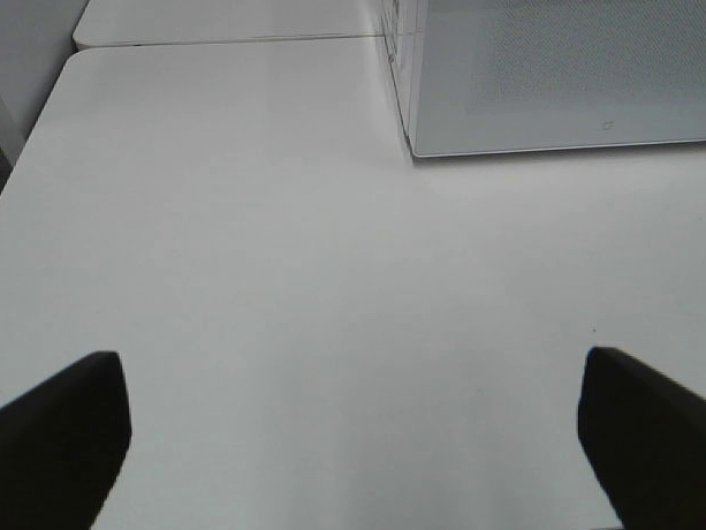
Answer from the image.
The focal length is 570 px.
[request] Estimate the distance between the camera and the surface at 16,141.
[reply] 58 centimetres
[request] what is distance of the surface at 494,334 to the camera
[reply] 41 centimetres
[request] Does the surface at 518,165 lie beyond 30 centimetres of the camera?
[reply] yes
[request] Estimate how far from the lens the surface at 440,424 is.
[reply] 37 centimetres
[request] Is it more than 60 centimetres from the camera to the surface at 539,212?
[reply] no
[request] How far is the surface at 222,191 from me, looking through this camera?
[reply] 52 centimetres
